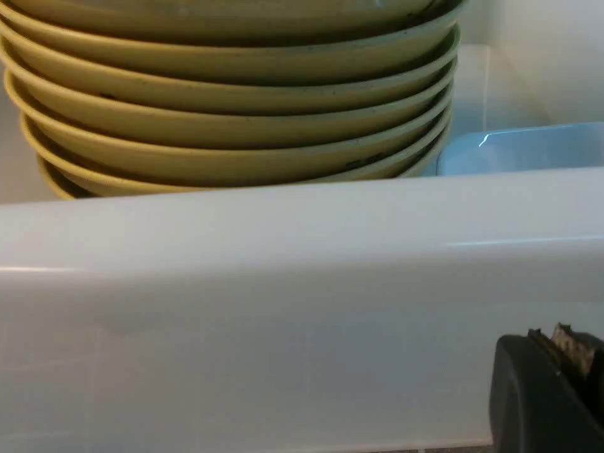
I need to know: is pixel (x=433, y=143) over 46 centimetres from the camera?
no
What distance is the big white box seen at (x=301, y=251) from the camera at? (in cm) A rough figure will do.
11 centimetres
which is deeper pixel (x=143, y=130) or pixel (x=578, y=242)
pixel (x=143, y=130)
